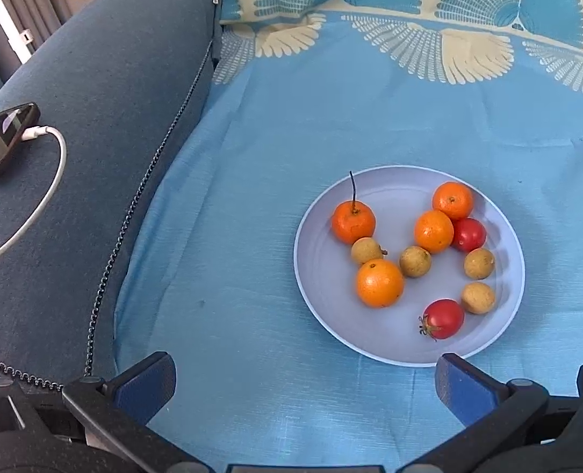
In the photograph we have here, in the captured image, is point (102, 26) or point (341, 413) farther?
point (102, 26)

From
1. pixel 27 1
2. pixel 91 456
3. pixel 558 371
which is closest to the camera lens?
pixel 91 456

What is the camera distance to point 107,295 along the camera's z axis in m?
0.313

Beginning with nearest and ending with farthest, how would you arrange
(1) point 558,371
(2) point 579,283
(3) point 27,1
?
(1) point 558,371, (2) point 579,283, (3) point 27,1

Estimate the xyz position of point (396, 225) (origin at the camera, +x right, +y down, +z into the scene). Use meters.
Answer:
(0.092, -0.010, 0.344)

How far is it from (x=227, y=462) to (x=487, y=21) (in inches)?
26.23

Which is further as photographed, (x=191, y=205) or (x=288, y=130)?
(x=288, y=130)

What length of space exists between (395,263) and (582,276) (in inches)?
7.14

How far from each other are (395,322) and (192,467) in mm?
255

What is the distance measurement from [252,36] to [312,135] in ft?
0.798

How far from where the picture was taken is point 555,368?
0.254 m

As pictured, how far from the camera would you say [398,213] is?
349 millimetres

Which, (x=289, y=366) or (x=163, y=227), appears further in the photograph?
(x=163, y=227)

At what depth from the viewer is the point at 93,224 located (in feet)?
0.970

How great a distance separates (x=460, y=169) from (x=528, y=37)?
34.7 cm

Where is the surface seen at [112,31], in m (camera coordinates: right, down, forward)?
(-0.196, -0.226, 0.364)

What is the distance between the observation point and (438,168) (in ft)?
1.267

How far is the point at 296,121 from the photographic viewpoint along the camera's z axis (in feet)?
1.440

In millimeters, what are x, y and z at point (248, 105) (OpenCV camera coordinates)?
(-52, -157, 459)

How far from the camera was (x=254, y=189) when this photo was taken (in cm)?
39.2

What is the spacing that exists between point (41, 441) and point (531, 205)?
41.2cm

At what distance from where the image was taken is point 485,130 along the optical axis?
411mm

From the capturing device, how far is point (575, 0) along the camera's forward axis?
17.31 inches
